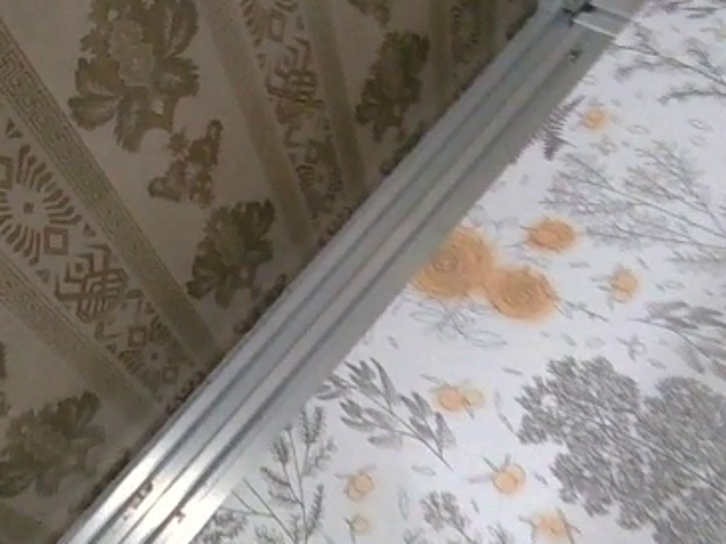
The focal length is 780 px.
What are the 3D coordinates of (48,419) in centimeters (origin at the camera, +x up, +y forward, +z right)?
(-7.3, 36.6, -15.5)

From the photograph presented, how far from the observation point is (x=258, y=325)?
1.550 feet

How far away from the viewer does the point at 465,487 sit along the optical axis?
363 millimetres

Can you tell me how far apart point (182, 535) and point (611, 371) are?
9.03 inches

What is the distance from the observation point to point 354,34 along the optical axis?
0.418 metres

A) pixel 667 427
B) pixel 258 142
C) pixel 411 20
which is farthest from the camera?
pixel 411 20

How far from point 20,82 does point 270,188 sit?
17.4 cm

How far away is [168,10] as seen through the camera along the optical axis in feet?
1.006

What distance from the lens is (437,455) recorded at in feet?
1.222

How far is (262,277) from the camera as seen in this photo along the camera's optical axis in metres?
0.463

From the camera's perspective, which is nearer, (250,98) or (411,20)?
(250,98)

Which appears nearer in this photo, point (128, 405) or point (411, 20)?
point (128, 405)

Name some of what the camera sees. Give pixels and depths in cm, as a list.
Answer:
- aluminium rail [244, 425]: 41.3 cm

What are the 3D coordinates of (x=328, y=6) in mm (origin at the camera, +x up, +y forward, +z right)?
(128, 389, -18)

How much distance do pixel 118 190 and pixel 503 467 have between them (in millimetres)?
216

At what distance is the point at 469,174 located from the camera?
0.461 metres

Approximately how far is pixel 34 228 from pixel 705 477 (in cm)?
30.8

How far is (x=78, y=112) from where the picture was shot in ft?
0.961
